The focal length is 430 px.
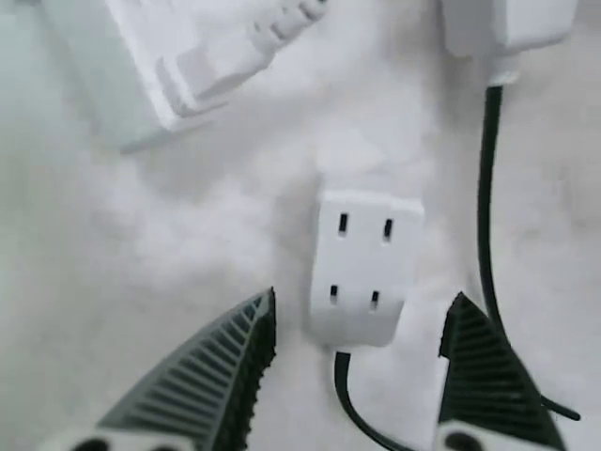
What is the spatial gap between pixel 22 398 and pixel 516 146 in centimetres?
19.1

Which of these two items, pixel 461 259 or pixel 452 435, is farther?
pixel 461 259

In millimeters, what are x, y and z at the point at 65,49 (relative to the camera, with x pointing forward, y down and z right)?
(111, -44, -59)

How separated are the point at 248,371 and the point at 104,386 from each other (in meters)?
0.09

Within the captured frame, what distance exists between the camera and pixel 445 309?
0.14m

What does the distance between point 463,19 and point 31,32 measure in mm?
107

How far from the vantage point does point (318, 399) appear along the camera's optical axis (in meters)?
0.15

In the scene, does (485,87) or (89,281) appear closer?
(485,87)

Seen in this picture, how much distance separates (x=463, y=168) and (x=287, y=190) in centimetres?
4.9

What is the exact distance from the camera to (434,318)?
13.8cm

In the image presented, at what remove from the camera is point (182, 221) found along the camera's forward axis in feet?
0.42

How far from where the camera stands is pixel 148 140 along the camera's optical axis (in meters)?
0.12

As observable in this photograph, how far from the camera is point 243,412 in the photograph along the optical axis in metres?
0.09

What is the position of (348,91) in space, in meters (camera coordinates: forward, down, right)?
(0.112, -0.034, 0.015)

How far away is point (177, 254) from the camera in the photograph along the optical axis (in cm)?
13.4

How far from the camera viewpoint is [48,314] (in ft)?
0.48

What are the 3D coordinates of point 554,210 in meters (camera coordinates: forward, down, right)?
(0.122, -0.003, 0.075)

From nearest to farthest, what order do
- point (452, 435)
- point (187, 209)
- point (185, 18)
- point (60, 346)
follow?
1. point (452, 435)
2. point (185, 18)
3. point (187, 209)
4. point (60, 346)

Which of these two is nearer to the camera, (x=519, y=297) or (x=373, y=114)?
(x=373, y=114)

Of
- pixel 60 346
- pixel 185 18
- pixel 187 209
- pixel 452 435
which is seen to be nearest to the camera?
pixel 452 435

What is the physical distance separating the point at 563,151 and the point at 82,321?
0.16m

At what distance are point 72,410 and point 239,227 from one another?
0.10 m

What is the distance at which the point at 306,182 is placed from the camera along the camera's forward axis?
0.401ft
